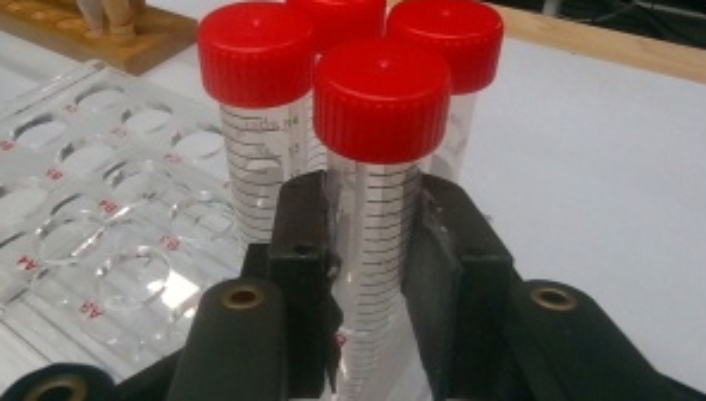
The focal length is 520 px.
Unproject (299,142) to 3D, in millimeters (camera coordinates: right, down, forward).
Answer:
(-9, -9, 83)

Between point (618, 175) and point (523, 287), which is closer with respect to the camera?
point (523, 287)

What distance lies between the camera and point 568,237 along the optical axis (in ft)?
0.750

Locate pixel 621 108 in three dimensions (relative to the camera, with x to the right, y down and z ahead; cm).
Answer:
(15.2, -5.2, 30.3)

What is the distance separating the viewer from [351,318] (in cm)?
9.5

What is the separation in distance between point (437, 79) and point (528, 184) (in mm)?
201

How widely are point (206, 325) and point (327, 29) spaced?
5.1 centimetres

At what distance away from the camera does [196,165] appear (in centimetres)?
14.9

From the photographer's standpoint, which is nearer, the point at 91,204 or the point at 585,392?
the point at 585,392

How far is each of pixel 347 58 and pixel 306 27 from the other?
0.74 inches

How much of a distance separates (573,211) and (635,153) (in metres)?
0.062

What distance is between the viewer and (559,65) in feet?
1.108

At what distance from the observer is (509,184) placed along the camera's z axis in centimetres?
25.2

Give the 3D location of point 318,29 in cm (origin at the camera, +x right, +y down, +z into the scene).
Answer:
(-0.6, -2.9, 8.7)

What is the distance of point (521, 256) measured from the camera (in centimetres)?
21.9

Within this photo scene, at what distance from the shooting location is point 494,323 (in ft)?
0.253

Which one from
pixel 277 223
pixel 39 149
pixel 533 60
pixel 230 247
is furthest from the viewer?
pixel 533 60

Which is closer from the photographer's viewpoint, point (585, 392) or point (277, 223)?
point (585, 392)

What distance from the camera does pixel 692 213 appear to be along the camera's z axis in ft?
0.793

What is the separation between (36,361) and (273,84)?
156 mm

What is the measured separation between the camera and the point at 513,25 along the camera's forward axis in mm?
427

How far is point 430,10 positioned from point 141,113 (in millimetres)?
125

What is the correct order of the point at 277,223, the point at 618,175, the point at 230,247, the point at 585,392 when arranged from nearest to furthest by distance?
the point at 585,392
the point at 277,223
the point at 230,247
the point at 618,175
